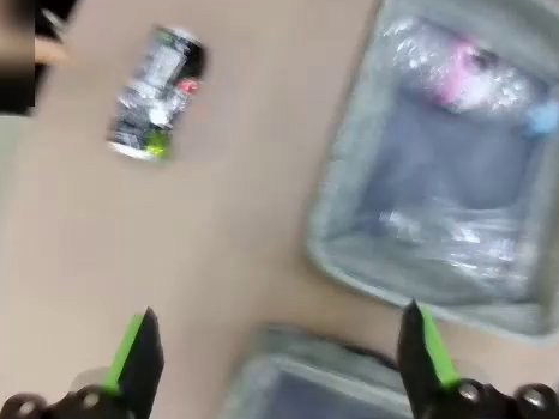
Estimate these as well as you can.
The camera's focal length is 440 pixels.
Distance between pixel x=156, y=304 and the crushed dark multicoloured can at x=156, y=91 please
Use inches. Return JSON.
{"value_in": 7.5}
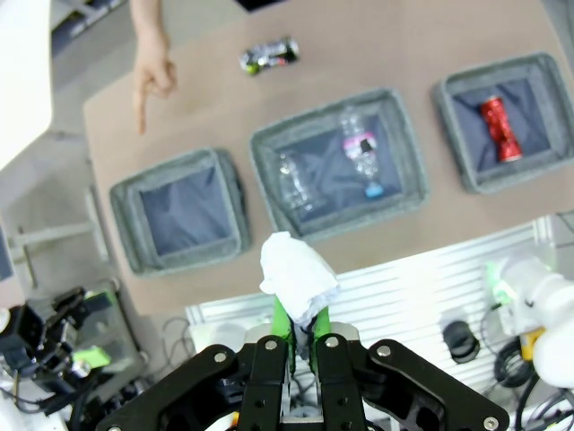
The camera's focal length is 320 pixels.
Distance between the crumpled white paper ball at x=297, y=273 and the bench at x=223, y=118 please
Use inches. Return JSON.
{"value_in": 24.1}
